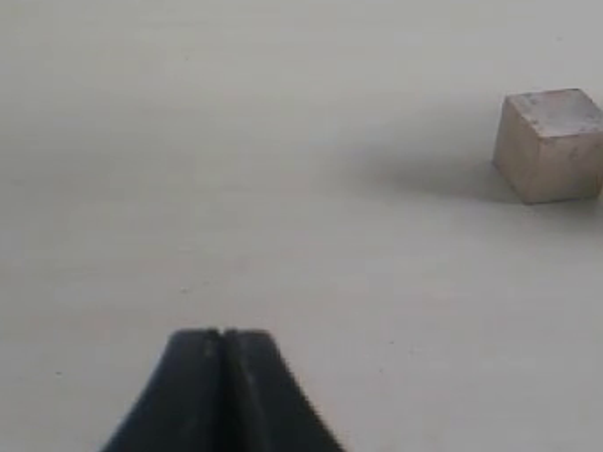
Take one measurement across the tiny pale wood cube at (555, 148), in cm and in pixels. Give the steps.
True size ≈ 5.4 cm
Edges: (550, 91), (560, 198)
Size in the image = √((560 - 550)² + (198 - 91)²) = 107 px
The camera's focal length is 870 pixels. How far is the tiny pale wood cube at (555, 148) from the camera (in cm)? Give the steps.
Depth = focal length × true size / size in the image = 870 × 5.4 / 107 = 43.9 cm
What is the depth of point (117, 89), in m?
0.520
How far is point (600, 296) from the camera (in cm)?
37.6
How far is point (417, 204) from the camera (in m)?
0.429
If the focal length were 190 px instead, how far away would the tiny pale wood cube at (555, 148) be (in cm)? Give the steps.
Depth = focal length × true size / size in the image = 190 × 5.4 / 107 = 9.6 cm
